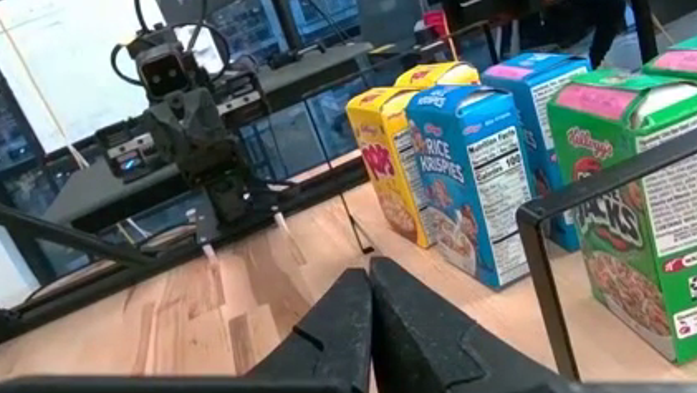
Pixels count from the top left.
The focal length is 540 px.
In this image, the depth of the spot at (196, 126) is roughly 55.2 centimetres.
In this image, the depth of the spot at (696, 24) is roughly 407.2 centimetres.
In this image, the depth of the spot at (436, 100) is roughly 35.0 centimetres.
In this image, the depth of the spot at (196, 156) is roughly 71.8 centimetres.
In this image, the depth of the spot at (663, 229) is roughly 23.2 centimetres.
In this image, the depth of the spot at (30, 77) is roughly 317.8 centimetres.
